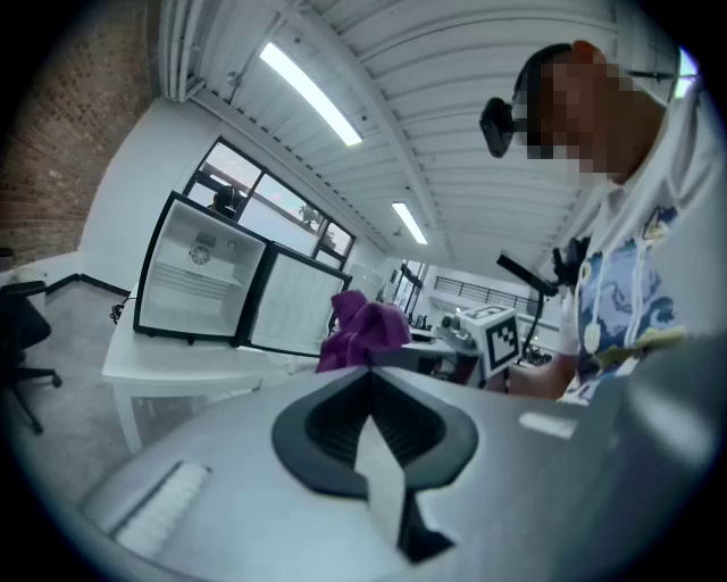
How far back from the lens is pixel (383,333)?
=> 0.157 meters
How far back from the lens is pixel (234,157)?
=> 1.872 meters
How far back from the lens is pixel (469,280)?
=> 3.841 meters
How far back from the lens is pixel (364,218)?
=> 3.847 meters
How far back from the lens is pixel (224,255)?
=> 0.612 meters
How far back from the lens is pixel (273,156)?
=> 2.135 meters
